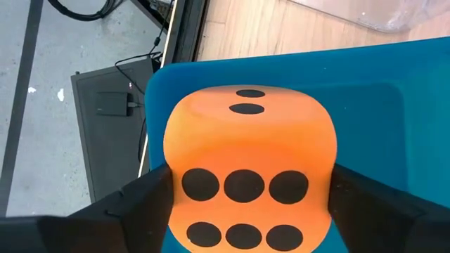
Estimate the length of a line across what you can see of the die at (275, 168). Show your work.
Real size ≈ 6.2 cm
Edges: (172, 169), (332, 168)
Size in the image = √((332 - 172)² + (169 - 168)²) = 160 px
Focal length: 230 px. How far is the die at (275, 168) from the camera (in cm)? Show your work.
Depth = focal length · real size / size in the image = 230 · 6.2 / 160 = 8.9 cm
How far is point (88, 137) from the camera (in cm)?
61.3
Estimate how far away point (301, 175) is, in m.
0.09
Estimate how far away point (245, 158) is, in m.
0.09
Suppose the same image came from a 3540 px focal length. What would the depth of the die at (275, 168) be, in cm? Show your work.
Depth = focal length · real size / size in the image = 3540 · 6.2 / 160 = 137.2 cm
